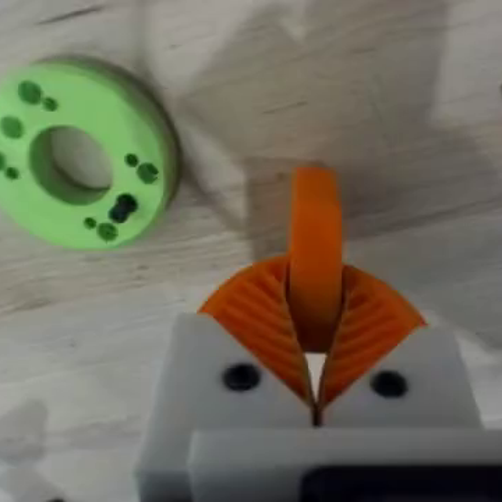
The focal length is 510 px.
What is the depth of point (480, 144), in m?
0.245
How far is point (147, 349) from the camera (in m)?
0.304
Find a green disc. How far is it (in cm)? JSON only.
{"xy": [60, 92], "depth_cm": 21.7}
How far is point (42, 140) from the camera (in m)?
0.235
